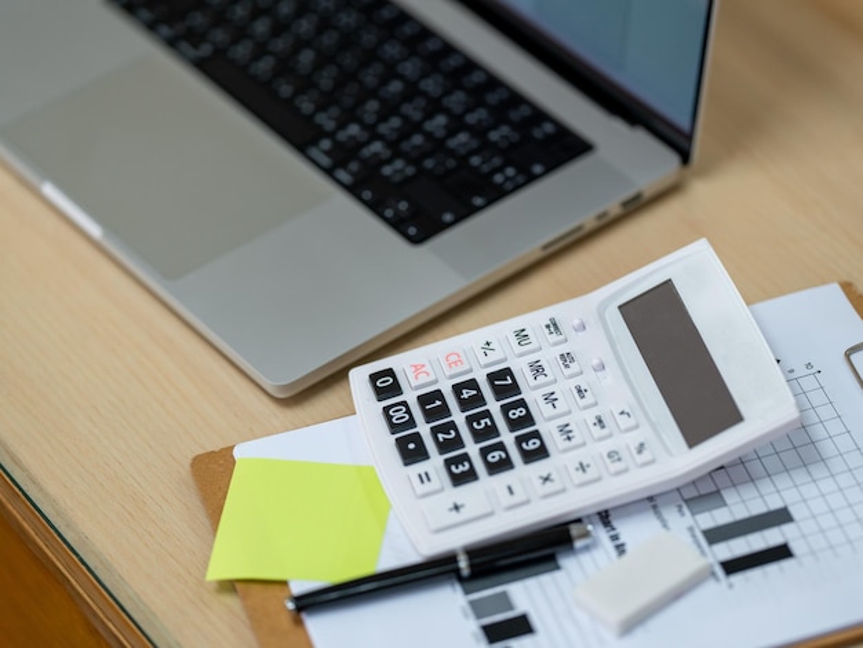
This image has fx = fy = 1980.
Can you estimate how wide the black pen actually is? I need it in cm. 1.0cm
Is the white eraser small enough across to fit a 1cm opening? no
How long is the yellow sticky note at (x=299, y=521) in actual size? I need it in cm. 7.7cm
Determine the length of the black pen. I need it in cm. 13.3cm
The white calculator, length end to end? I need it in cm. 18.0cm
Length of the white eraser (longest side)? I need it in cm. 5.3cm
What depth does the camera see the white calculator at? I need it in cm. 87.9cm
